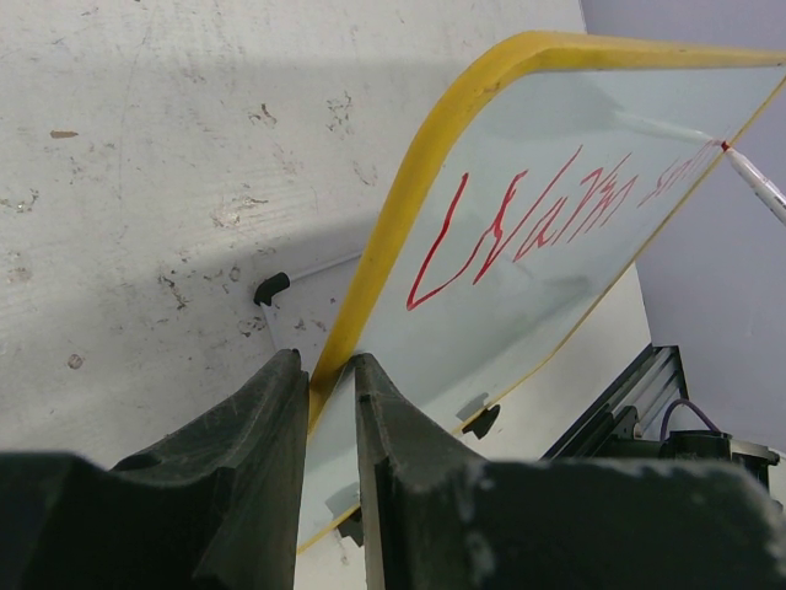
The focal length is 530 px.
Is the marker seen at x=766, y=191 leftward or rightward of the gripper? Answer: right
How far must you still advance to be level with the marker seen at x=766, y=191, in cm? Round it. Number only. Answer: 18
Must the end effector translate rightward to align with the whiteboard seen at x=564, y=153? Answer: Yep
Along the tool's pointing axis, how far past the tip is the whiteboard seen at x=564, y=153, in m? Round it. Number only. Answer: 0.05
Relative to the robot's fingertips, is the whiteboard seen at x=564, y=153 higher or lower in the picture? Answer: Higher
